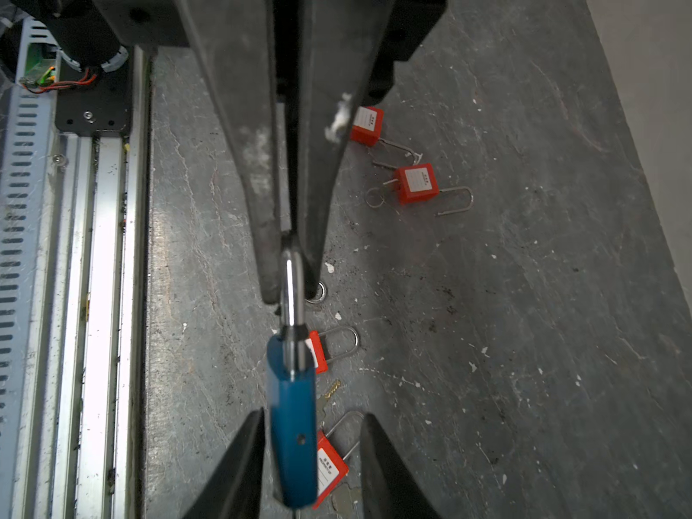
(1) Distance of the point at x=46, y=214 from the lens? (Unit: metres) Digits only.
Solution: 0.260
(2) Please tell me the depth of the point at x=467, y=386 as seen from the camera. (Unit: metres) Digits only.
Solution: 0.353
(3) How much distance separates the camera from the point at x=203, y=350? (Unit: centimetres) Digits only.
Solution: 28.0
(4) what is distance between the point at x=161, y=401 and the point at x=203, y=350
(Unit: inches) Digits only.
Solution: 2.2
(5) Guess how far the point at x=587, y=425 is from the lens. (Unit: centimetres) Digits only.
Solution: 38.6
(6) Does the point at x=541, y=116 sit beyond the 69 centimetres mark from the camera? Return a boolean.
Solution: False
